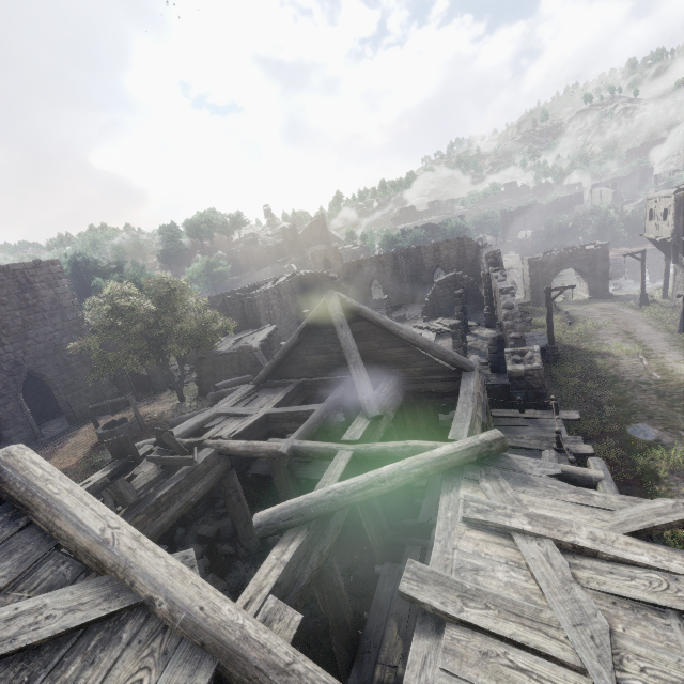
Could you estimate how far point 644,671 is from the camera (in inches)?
134

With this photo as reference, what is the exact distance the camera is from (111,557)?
3346 millimetres

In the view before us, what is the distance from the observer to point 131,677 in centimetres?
277

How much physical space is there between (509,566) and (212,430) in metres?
9.19

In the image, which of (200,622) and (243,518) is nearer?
(200,622)

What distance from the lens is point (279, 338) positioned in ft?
107

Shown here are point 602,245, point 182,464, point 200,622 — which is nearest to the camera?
point 200,622

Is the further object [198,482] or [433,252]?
[433,252]

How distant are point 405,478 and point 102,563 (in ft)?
14.8

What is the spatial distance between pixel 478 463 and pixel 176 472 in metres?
7.09

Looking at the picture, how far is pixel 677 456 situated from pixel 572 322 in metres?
19.0

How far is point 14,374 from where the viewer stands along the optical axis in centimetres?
1847

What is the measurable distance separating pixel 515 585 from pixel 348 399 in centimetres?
893

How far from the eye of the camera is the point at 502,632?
375cm

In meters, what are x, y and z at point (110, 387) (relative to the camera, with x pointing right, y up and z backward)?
(-15.61, -3.07, -23.08)

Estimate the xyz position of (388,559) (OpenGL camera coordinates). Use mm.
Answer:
(1197, -5599, -8805)

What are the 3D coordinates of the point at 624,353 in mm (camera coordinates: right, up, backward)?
(16260, -645, -19672)

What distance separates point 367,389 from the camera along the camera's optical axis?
370 inches

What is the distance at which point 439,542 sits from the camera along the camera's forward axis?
16.6 ft

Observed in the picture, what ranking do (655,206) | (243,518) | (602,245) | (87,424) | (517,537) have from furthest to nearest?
(602,245) > (655,206) > (87,424) > (243,518) > (517,537)

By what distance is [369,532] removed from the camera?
28.3 ft

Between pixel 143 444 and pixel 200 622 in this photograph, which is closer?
pixel 200 622

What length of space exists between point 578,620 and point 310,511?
3838 millimetres
